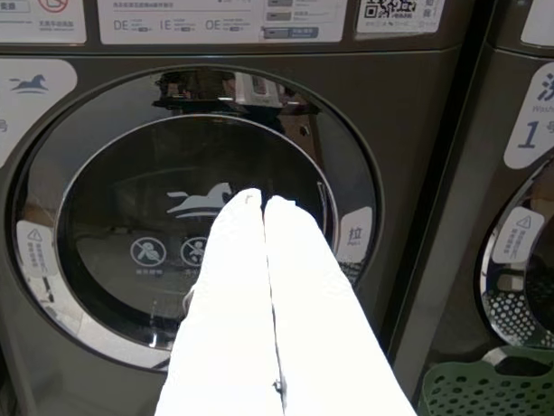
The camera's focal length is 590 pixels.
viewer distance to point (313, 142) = 81.0 cm
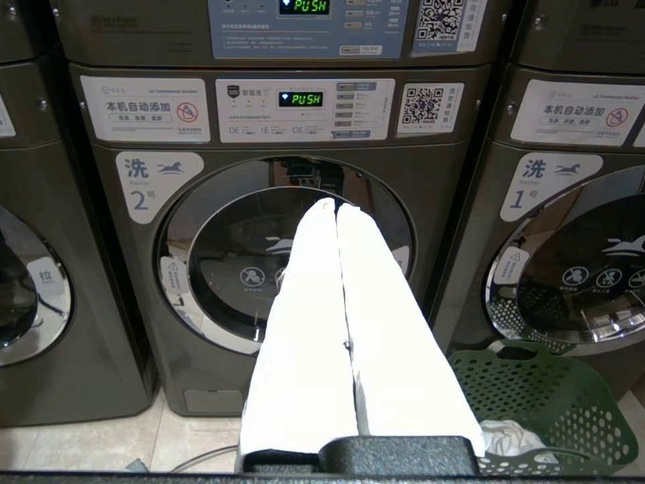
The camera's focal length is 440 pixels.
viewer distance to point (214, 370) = 110.5 cm
